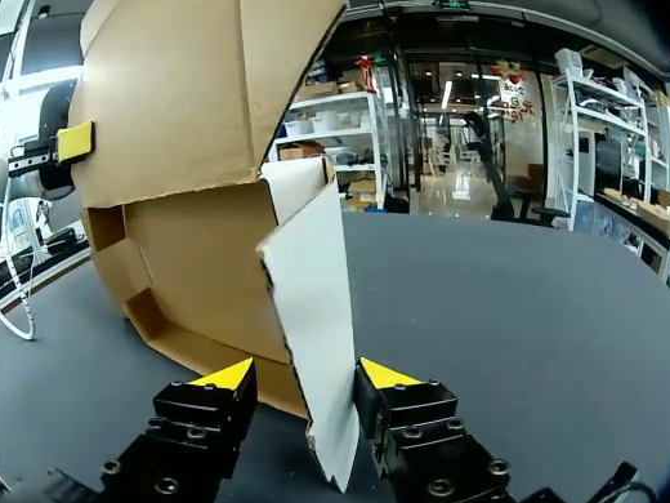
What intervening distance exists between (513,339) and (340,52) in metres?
4.548

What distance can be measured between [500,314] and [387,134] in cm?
271.1

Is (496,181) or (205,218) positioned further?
(496,181)

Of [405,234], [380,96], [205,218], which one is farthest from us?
[380,96]

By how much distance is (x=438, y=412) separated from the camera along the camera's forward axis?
7.2 centimetres

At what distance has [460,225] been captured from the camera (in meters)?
0.459

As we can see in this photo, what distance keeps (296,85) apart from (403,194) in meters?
2.763

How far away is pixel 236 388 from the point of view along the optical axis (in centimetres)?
8.1

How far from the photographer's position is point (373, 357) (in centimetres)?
18.2

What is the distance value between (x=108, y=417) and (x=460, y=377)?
25.3cm

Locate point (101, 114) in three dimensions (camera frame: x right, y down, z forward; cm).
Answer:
(-13.6, -8.7, 10.1)

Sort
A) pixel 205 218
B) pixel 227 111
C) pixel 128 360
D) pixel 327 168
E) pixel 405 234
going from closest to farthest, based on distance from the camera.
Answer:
pixel 227 111
pixel 327 168
pixel 205 218
pixel 128 360
pixel 405 234

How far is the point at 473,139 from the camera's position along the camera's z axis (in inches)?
53.96

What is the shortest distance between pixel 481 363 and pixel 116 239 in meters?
0.320

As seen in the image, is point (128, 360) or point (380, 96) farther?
point (380, 96)

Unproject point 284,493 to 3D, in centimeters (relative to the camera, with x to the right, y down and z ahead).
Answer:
(-2.1, 11.8, 9.1)

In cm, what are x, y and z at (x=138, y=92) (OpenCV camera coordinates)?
(-8.7, -7.6, 8.4)

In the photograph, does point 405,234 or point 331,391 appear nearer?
point 331,391

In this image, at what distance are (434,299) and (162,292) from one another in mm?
256

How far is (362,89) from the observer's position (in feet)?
7.380

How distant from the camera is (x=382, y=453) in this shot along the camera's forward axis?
0.069 metres

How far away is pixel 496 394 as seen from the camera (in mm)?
133

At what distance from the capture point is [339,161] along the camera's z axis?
8.648 ft
